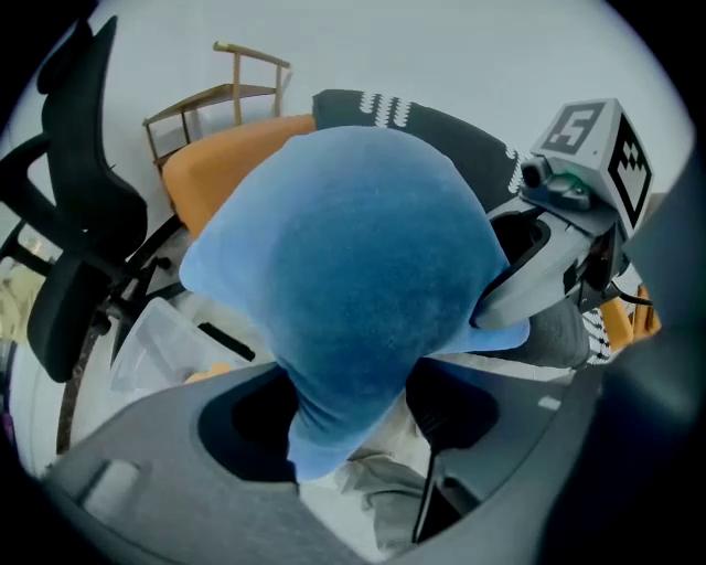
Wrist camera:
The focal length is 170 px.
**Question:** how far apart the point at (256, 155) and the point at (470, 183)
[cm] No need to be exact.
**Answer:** Around 69cm, point to point.

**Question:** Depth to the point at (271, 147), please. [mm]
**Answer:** I'd say 326mm.

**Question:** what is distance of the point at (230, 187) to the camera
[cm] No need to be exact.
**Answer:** Looks like 27cm.

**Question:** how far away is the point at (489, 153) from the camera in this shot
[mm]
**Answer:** I'd say 418mm.

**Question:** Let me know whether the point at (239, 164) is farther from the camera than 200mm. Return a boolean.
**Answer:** True

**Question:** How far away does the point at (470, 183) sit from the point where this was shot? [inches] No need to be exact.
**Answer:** Looks like 20in.

